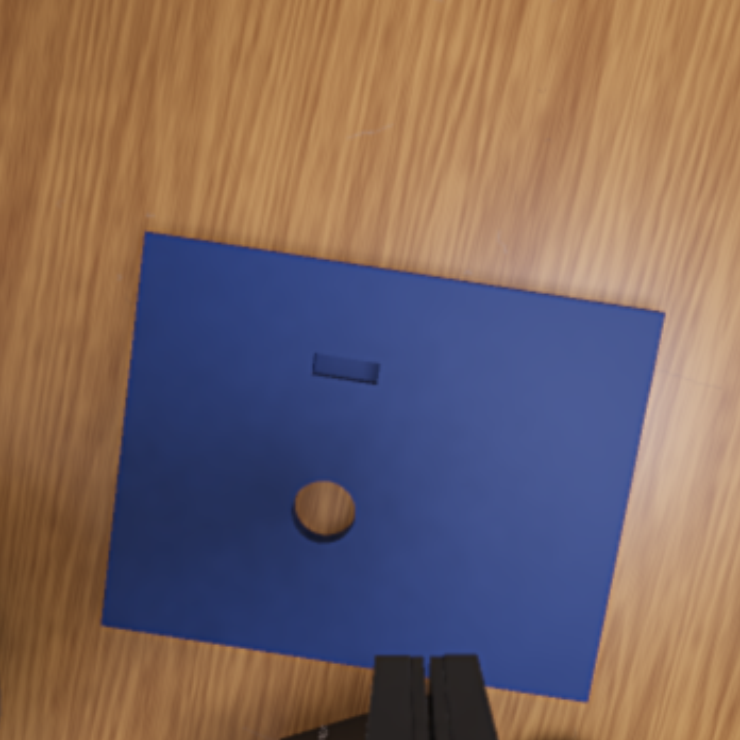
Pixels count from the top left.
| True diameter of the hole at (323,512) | 19 millimeters |
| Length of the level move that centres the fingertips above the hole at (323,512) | 28 millimeters |
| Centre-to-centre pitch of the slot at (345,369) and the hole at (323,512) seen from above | 43 millimeters |
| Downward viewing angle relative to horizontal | 82° |
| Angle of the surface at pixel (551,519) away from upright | 90° |
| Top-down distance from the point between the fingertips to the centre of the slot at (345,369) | 49 millimeters |
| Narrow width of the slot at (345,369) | 6 millimeters |
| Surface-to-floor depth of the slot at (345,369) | 6 millimeters |
